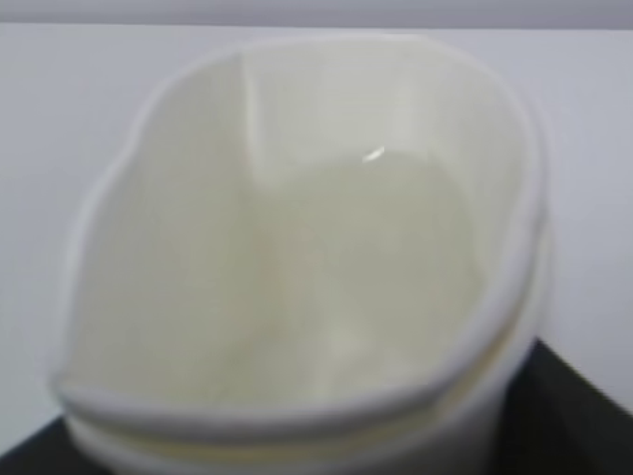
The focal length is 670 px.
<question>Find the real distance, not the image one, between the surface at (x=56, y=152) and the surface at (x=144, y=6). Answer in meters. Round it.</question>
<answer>0.12 m</answer>
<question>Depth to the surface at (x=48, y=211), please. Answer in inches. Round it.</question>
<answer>9 in</answer>
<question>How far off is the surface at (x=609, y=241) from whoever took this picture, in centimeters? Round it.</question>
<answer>18 cm</answer>
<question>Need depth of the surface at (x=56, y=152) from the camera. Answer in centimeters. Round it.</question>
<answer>26 cm</answer>
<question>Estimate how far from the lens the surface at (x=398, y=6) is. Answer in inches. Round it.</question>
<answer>12 in</answer>
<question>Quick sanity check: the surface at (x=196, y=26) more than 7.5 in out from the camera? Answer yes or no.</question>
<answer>yes</answer>
